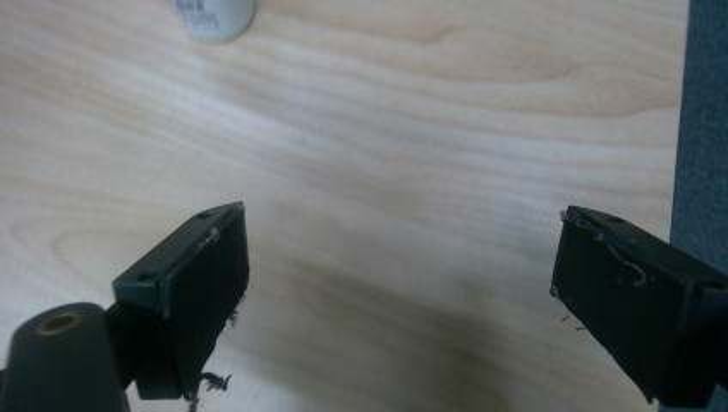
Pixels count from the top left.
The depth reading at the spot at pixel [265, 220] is 13cm.
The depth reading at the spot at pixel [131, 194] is 13cm.
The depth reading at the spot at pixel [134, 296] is 6cm.
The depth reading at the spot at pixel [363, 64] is 15cm.
